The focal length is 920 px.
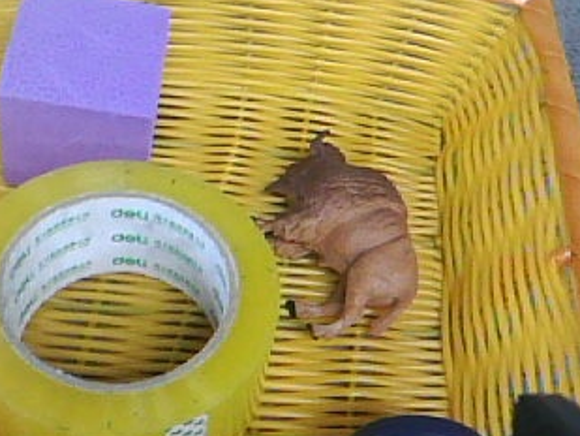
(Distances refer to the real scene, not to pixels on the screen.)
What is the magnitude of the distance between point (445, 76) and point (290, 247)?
12.2 cm

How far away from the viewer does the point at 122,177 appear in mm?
338

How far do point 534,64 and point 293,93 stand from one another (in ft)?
0.360

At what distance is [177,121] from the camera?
16.79 inches

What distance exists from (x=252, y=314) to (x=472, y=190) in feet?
0.446

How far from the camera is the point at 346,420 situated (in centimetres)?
33.9

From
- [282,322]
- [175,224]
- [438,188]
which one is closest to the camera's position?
[175,224]

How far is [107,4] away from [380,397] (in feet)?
0.627

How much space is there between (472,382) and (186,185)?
12.7cm

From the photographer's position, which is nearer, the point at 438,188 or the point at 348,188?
the point at 348,188

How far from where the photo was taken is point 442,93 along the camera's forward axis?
1.456ft

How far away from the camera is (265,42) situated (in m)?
0.439

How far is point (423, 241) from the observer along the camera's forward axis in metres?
0.400

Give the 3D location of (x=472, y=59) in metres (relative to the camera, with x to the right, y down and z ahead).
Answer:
(0.084, -0.073, 0.436)

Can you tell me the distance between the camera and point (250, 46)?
0.439m

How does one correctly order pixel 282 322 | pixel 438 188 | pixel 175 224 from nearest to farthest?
pixel 175 224 → pixel 282 322 → pixel 438 188

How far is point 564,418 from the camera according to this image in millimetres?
106

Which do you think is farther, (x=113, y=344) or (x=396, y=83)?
(x=396, y=83)

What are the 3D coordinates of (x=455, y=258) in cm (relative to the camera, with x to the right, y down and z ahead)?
(6.8, 1.7, 38.9)

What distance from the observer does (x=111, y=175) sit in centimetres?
33.8

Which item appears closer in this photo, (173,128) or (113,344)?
(113,344)

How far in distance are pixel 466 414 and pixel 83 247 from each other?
154 mm

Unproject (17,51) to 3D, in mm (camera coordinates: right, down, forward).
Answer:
(-106, -65, 354)
